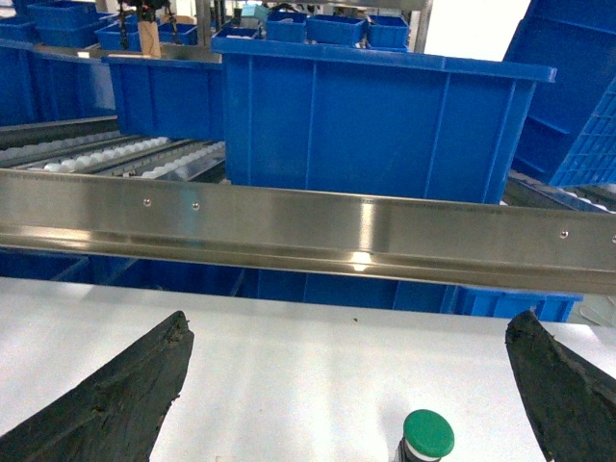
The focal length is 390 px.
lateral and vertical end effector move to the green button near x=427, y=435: 0.073 meters to the right, 0.200 meters down.
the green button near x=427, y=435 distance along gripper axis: 0.099 meters.
